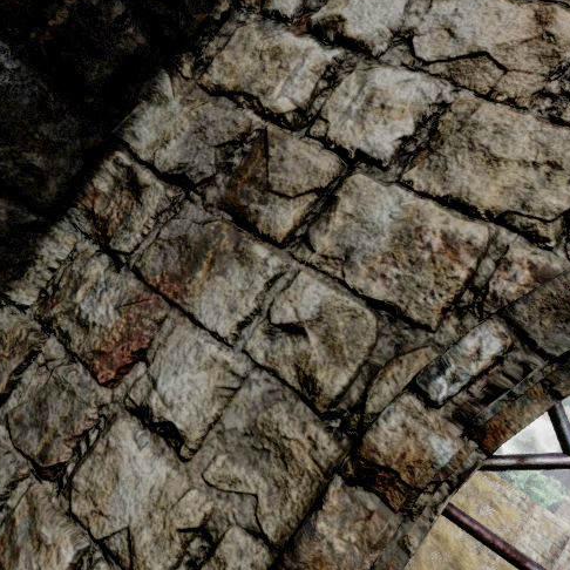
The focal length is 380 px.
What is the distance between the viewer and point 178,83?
66.8 inches

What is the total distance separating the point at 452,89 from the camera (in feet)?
4.69

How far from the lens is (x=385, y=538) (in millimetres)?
1080

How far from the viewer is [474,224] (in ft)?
4.18

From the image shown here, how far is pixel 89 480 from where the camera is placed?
128 centimetres

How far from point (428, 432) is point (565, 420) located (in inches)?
19.5

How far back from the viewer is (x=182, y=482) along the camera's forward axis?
122cm

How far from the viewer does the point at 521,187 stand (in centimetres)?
128

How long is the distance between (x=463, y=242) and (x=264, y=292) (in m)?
0.68

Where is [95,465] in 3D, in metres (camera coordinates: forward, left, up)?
(1.30, 0.70, -0.66)

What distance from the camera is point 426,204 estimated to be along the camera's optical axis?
1.33 m

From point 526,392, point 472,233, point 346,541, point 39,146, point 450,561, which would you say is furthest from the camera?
point 450,561

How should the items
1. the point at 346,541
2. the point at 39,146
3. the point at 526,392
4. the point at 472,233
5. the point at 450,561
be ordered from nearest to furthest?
1. the point at 346,541
2. the point at 526,392
3. the point at 472,233
4. the point at 39,146
5. the point at 450,561

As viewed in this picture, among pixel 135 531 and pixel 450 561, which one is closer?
pixel 135 531

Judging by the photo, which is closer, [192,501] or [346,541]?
[346,541]

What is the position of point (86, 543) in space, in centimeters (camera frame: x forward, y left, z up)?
(122, 70, -91)

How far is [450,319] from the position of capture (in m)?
1.20

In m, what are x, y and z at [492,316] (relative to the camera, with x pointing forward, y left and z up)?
(1.13, -0.60, -0.10)

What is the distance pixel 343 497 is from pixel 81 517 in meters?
0.94

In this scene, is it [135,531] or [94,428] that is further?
[94,428]

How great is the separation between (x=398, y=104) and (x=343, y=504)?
1376 millimetres

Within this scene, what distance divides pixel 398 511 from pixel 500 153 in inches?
46.8

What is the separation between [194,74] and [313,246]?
1.01 m
